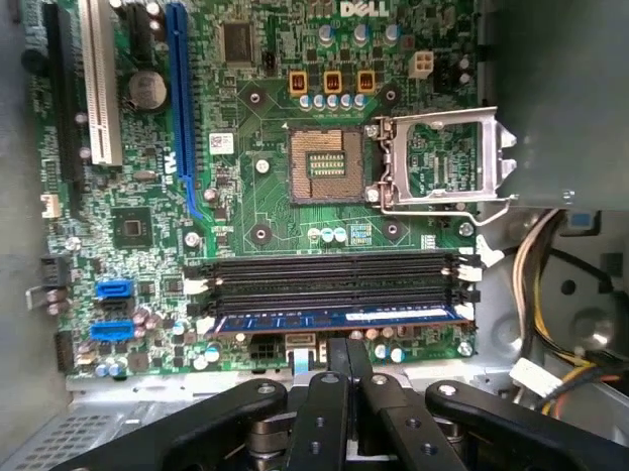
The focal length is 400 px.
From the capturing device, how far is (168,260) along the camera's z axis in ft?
0.740

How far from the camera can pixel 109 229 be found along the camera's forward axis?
0.223m

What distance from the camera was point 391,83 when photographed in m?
0.220

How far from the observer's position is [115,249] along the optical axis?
0.223m

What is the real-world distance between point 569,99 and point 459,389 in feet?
0.420

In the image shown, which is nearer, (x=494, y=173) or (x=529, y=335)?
(x=494, y=173)

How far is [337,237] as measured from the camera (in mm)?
225

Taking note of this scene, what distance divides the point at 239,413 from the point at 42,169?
0.195 m

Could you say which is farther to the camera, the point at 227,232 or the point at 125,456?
the point at 227,232

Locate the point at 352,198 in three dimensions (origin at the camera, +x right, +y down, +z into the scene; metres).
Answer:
(0.022, -0.021, 0.225)

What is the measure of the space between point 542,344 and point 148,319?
0.231m

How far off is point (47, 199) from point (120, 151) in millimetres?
49

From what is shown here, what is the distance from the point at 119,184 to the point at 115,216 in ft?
0.059

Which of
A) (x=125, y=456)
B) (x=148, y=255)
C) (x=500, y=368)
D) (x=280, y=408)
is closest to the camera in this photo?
(x=125, y=456)

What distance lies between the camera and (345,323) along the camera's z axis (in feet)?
0.678

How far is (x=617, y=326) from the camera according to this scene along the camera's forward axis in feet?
0.819

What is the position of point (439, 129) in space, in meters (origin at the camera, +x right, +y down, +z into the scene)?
(0.067, -0.057, 0.215)

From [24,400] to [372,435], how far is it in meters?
0.194

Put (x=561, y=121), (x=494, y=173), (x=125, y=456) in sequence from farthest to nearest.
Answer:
(x=494, y=173)
(x=561, y=121)
(x=125, y=456)

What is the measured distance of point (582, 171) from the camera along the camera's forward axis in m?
0.155

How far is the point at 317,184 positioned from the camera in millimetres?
223

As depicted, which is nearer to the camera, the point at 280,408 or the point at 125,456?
the point at 125,456

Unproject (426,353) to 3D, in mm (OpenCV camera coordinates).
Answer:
(67, 71, 237)
